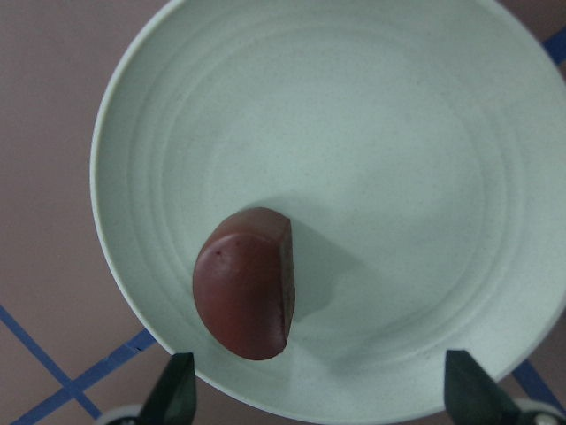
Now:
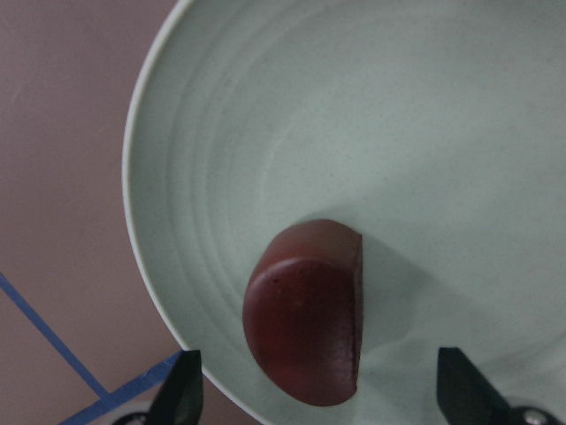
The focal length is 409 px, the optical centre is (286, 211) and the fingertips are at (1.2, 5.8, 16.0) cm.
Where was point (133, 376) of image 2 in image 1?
[94, 362]
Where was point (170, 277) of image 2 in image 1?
[131, 261]
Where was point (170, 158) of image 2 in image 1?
[131, 158]
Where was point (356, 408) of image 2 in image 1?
[292, 369]
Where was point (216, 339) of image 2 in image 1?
[171, 315]
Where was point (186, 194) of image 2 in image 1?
[144, 189]
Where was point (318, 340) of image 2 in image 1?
[253, 300]
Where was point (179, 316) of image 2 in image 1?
[138, 295]
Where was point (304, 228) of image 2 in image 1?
[243, 214]
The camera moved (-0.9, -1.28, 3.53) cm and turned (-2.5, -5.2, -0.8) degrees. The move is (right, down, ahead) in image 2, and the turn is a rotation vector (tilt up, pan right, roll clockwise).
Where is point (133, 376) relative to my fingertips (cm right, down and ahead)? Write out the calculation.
In image 1: (94, 362)
Lens distortion: small
With the camera's turn undone = (94, 362) rotated by (2.5, 5.2, 0.8) degrees = (138, 335)
Shift in y = 335 - 376 = -41 px
Pixels from centre = 335 - 211 = 124 px
Depth = (focal length · move down - pixels from centre · move ahead) / shift = (409 · (-1.28) - 124 · 3.53) / (-41) = (-523.52 - 437.72) / (-41) = -961.24 / (-41) = 23.4 cm
Right of the camera = (x - centre x) · depth / focal length = (133 - 286) · 23.4 / 409 = -8.8 cm
Down from the camera = (y - centre y) · depth / focal length = (376 - 211) · 23.4 / 409 = 9.4 cm
From the fingertips = (right, down, depth) - fingertips = (-8.8, 9.4, 23.4) - (1.2, 5.8, 16.0) = (-10.0, 3.6, 7.4) cm
Would the fingertips close on that exact spot? no
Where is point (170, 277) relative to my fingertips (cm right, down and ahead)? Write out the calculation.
In image 1: (131, 261)
Lens distortion: small
With the camera's turn undone = (131, 261) rotated by (2.5, 5.2, 0.8) degrees = (172, 240)
Shift in y = 240 - 277 = -37 px
Pixels from centre = 240 - 211 = 29 px
Depth = (focal length · move down - pixels from centre · move ahead) / shift = (409 · (-1.28) - 29 · 3.53) / (-37) = (-523.52 - 102.37) / (-37) = -625.89 / (-37) = 16.9 cm
Right of the camera = (x - centre x) · depth / focal length = (170 - 286) · 16.9 / 409 = -4.8 cm
Down from the camera = (y - centre y) · depth / focal length = (277 - 211) · 16.9 / 409 = 2.7 cm
From the fingertips = (right, down, depth) - fingertips = (-4.8, 2.7, 16.9) - (1.2, 5.8, 16.0) = (-6.0, -3.1, 0.9) cm
Would the fingertips close on that exact spot? no
